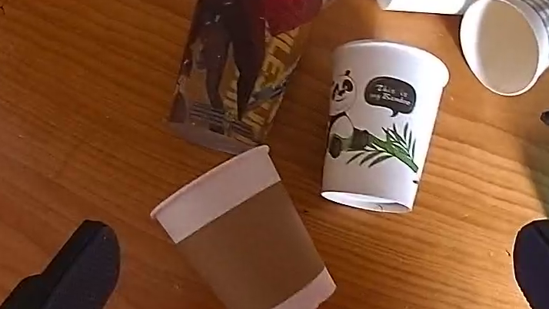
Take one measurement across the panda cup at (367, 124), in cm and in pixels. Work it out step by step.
Actual span ≈ 5.9 cm
Edges: (328, 121), (433, 131)
Apparent span = √((433 − 328)² + (131 − 121)²) = 105 px
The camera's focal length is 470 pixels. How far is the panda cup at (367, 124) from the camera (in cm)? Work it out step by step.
Depth = focal length × actual span ÷ apparent span = 470 × 5.9 ÷ 105 = 26.4 cm
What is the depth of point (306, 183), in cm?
28.6
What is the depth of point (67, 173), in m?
0.263
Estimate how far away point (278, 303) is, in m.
0.204
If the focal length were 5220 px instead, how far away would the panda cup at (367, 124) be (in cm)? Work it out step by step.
Depth = focal length × actual span ÷ apparent span = 5220 × 5.9 ÷ 105 = 293.3 cm
